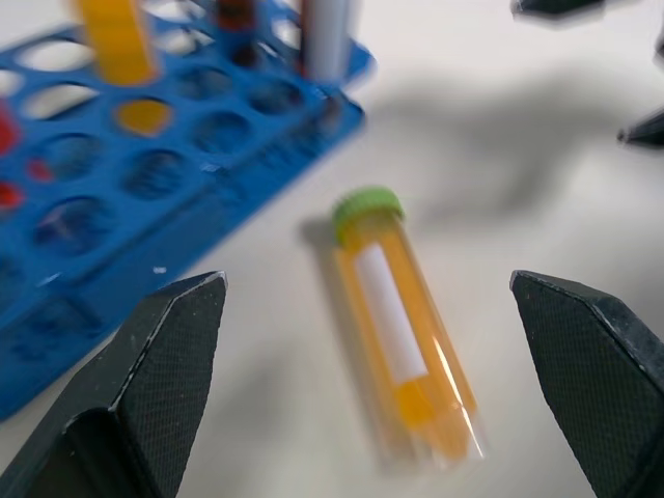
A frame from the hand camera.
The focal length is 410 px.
From the image, the width of the yellow tube at <418, 374> is estimated at 34 millimeters.
Based on the photo, the length of the yellow tube at <418, 374> is estimated at 122 millimeters.
As far as I can tell, the green cap is 193 millimeters from the camera.
